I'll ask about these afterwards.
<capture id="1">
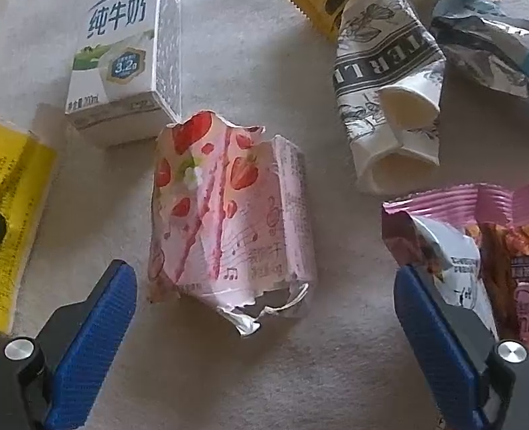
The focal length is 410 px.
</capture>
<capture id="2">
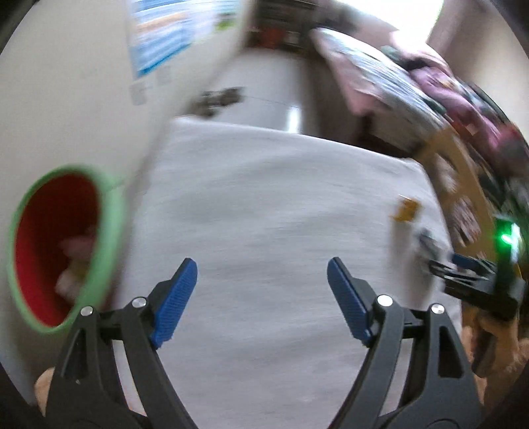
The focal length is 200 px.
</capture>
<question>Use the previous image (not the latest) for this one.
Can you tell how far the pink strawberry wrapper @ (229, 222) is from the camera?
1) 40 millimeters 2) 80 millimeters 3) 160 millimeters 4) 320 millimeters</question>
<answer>3)</answer>
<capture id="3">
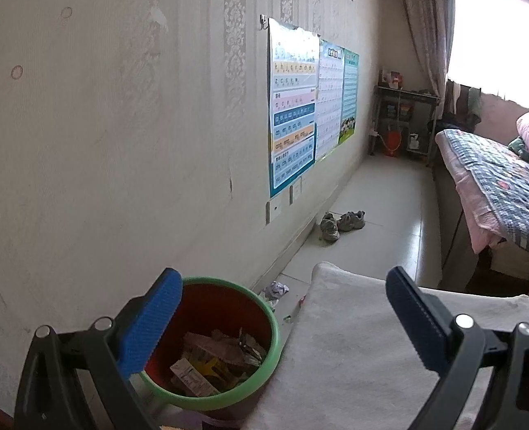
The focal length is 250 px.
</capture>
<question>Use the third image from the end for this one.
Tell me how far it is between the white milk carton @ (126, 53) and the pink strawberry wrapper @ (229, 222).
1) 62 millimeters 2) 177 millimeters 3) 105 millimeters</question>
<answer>3)</answer>
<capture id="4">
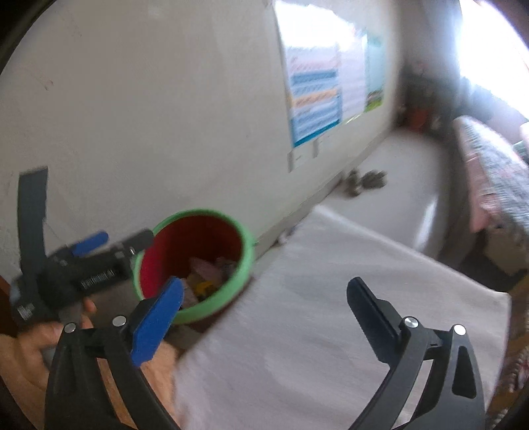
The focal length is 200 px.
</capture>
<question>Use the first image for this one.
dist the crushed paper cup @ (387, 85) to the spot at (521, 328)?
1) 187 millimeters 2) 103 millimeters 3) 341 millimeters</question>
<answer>2)</answer>
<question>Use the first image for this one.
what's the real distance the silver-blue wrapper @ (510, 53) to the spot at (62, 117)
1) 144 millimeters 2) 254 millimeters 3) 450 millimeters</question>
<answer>2)</answer>
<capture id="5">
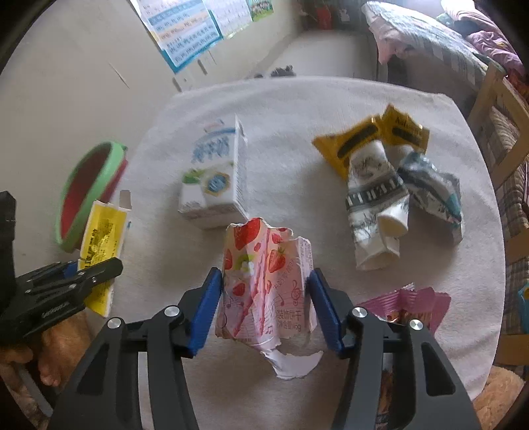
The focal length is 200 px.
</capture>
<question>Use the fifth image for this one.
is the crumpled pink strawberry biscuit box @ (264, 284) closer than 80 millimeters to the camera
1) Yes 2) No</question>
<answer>2)</answer>
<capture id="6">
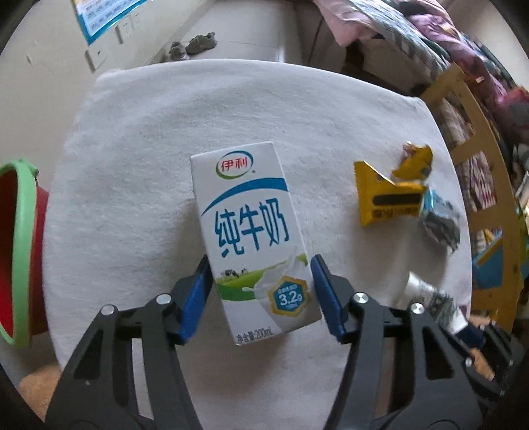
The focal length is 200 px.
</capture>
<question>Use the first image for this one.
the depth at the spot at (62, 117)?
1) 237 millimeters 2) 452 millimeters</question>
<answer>1)</answer>
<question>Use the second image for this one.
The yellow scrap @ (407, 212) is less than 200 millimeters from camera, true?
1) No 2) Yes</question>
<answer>1)</answer>
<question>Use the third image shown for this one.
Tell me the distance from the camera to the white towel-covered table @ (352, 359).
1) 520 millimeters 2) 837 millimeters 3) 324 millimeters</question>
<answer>3)</answer>
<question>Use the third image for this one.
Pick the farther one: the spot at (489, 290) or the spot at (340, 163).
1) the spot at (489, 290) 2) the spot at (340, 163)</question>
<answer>2)</answer>
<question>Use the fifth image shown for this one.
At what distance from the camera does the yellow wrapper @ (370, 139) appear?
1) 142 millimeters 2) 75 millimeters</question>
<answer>1)</answer>
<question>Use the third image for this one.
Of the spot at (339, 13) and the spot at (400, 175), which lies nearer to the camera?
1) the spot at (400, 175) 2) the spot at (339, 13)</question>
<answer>2)</answer>
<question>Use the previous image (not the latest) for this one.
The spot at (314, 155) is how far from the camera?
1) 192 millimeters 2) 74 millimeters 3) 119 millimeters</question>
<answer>1)</answer>
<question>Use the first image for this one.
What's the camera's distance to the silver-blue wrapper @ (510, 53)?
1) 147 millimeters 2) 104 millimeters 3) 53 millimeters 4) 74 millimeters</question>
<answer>1)</answer>
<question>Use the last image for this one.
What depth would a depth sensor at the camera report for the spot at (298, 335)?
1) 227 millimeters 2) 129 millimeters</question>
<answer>2)</answer>
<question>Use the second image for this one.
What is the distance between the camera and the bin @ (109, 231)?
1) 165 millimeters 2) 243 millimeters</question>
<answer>1)</answer>
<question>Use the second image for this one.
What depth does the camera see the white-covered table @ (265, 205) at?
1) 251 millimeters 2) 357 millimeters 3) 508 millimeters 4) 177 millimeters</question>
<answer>1)</answer>
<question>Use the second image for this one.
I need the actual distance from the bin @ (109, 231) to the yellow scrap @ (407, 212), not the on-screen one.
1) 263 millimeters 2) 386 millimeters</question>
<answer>2)</answer>
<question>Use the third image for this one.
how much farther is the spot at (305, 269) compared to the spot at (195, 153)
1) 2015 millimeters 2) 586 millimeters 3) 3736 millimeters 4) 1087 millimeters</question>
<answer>2)</answer>
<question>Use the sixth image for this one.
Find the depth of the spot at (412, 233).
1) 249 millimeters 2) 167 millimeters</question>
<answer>2)</answer>
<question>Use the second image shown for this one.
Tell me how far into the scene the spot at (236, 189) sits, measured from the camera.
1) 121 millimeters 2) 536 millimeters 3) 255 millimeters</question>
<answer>3)</answer>
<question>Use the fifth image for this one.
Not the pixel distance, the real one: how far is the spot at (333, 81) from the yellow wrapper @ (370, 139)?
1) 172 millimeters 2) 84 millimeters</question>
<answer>1)</answer>
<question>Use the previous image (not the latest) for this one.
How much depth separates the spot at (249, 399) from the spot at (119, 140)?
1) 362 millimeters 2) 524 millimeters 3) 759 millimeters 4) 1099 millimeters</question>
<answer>1)</answer>
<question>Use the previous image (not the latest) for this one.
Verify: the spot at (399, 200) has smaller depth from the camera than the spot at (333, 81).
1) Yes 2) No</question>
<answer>1)</answer>
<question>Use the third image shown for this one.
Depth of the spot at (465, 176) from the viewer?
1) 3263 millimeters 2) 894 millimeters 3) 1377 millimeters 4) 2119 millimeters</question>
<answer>2)</answer>
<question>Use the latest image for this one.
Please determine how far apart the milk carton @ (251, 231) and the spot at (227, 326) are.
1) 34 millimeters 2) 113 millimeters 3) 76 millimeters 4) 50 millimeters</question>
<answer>3)</answer>
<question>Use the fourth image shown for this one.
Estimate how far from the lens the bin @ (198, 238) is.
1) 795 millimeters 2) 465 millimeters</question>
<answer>2)</answer>
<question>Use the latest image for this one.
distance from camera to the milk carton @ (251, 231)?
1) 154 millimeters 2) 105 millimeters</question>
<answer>2)</answer>
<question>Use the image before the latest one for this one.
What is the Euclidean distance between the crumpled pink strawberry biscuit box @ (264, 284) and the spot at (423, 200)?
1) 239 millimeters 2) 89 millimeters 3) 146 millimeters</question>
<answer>3)</answer>
